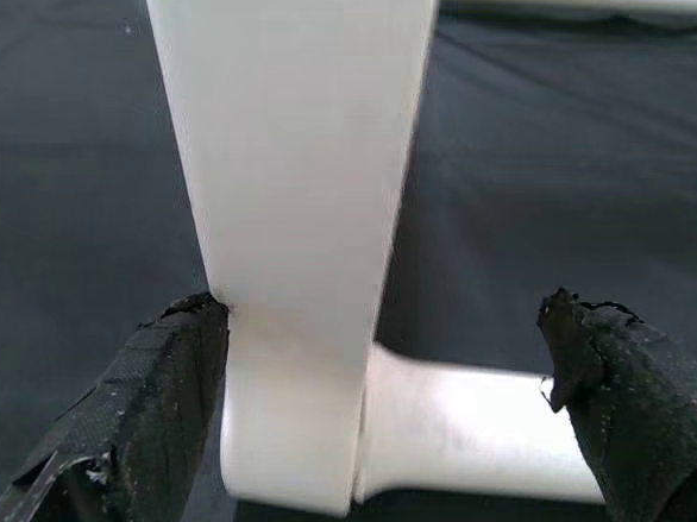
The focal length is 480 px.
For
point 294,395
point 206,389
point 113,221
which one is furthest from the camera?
point 113,221

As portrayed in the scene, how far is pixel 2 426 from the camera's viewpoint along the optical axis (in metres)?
0.145

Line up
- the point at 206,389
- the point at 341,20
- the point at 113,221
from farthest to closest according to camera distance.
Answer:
the point at 113,221 > the point at 206,389 > the point at 341,20

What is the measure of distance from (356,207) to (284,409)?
62 millimetres

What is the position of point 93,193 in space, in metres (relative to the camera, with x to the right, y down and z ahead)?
(-0.125, -0.033, 0.233)

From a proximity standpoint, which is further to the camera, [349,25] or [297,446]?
[297,446]

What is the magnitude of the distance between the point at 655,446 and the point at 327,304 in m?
0.058

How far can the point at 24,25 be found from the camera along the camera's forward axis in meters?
0.386

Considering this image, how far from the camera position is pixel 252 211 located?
8.3cm

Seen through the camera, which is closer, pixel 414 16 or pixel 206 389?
pixel 414 16

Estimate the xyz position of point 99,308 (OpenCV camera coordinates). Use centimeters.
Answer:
(-9.4, 1.8, 18.0)

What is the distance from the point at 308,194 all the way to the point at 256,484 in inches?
3.64

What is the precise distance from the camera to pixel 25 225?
8.44 inches

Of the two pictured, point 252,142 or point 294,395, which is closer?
point 252,142

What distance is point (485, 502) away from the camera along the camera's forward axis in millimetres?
137

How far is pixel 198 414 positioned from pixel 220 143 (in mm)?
47

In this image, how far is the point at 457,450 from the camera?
0.139m

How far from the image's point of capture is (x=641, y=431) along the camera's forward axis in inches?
2.82

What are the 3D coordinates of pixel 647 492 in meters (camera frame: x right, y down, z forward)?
(0.043, 0.034, 0.070)

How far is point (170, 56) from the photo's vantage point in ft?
0.236

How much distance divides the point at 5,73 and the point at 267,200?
350 mm

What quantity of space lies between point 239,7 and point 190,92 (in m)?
0.016

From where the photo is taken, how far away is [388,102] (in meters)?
0.074
